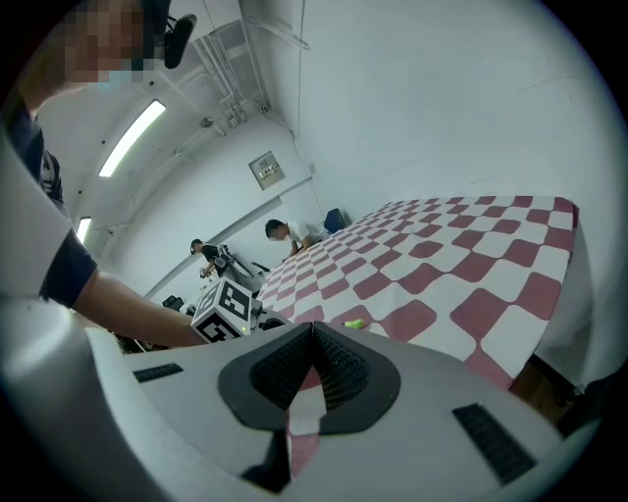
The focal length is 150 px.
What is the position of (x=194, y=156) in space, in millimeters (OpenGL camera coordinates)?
(-2336, 1815, -2141)

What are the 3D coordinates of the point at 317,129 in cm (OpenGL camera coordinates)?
(3.5, 130.1, -136.0)

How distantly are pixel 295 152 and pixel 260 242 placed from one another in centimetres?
181.7

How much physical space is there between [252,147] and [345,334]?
3.133m

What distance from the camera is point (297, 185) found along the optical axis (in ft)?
8.472

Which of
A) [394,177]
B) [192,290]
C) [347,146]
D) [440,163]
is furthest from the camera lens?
[192,290]

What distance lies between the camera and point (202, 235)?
254.0 centimetres

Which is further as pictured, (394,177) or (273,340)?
(394,177)

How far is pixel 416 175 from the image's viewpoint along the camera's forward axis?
643 millimetres

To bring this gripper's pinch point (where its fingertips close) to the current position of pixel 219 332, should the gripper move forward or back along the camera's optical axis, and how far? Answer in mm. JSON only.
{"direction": "forward", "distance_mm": 57}

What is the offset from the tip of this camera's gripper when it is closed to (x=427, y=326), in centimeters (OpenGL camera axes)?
(18.0, -6.5, -7.3)

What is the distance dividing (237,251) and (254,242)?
0.397 metres

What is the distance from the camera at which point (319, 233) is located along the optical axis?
194.7 centimetres

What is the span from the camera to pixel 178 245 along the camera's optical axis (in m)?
2.499

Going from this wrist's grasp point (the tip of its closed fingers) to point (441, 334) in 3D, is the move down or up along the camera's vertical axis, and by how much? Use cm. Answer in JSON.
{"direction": "down", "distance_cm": 6.9}

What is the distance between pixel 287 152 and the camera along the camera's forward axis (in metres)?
2.393

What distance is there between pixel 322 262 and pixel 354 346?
1.910 feet

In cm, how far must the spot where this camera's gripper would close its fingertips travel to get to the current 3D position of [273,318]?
19.8

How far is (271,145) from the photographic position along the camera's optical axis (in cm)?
232.1

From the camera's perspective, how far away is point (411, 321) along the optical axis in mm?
204

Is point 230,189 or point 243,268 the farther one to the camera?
point 243,268

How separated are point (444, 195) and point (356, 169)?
814 mm

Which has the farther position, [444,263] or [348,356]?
[444,263]

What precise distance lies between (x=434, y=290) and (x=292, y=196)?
105.78 inches

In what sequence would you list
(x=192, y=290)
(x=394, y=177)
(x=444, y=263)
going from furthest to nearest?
(x=192, y=290)
(x=394, y=177)
(x=444, y=263)

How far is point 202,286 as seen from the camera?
2776mm

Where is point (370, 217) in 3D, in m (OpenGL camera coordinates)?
(0.370, 0.210, -0.929)
